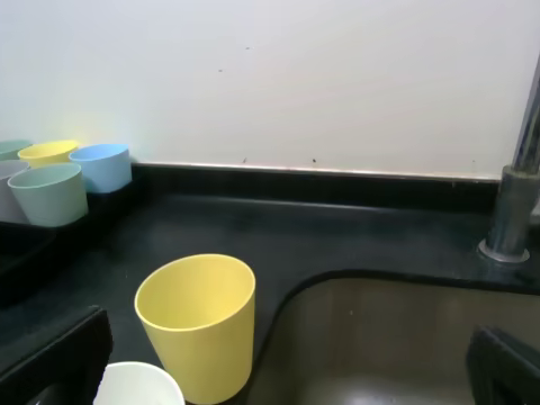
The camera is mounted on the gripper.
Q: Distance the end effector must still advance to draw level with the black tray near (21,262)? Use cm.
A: 20.9 centimeters
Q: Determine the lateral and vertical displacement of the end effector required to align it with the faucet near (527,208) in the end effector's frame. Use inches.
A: 8.8 inches right / 3.7 inches down
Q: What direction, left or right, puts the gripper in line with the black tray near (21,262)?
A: Left
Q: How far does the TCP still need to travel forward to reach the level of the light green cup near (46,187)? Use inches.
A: 11.3 inches
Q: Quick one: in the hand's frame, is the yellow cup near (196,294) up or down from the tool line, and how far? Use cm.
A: 11.3 centimeters down
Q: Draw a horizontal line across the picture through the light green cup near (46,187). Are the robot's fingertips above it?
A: No
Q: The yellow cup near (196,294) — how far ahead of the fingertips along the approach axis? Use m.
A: 0.142 meters
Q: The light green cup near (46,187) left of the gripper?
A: Yes
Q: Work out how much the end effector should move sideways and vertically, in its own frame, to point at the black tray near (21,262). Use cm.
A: 26.1 centimeters left / 13.8 centimeters down
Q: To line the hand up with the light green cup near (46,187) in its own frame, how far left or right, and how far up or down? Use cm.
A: 27.1 centimeters left / 9.6 centimeters down
